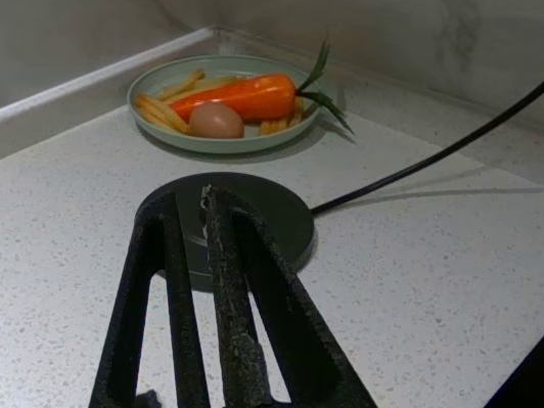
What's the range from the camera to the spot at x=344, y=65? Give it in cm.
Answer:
Approx. 72.2 centimeters
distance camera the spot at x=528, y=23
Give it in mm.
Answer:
Approx. 609 millimeters
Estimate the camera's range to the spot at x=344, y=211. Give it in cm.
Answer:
Approx. 57.5 centimeters
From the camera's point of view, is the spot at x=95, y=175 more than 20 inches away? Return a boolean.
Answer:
True
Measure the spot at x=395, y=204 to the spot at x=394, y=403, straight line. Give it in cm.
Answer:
Approx. 21.4 centimeters
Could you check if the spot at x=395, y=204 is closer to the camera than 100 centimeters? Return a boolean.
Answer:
True
